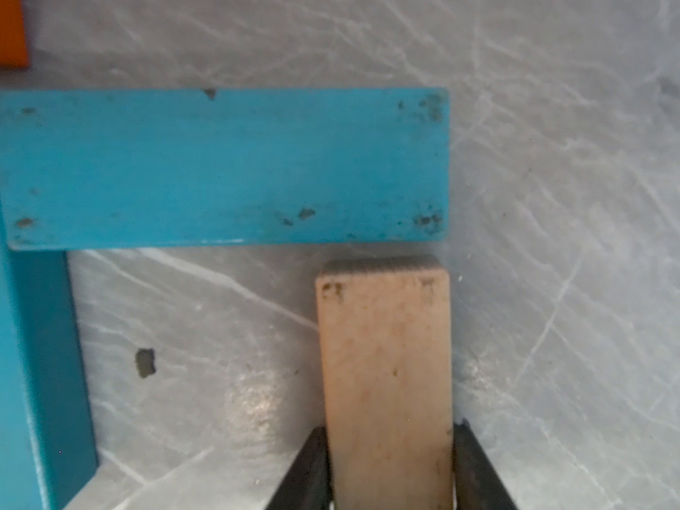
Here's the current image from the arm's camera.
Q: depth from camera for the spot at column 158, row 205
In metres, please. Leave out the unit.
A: 0.079
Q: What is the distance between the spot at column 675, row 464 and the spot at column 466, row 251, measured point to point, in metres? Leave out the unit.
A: 0.089
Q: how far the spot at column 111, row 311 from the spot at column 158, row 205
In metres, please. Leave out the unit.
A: 0.037
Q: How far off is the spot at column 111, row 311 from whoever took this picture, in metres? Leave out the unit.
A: 0.101
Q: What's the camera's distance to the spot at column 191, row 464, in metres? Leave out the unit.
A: 0.108
